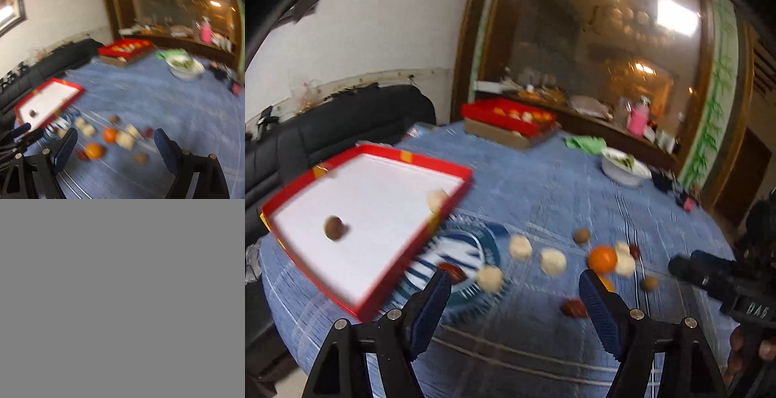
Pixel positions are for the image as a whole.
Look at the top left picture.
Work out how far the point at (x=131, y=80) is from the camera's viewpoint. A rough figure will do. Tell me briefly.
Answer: 15 in.
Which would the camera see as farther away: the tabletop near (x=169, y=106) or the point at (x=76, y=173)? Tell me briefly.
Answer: My answer is the tabletop near (x=169, y=106).
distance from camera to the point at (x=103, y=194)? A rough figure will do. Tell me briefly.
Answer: Estimated at 5 in.
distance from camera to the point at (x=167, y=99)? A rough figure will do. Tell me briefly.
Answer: I'd estimate 11 in.
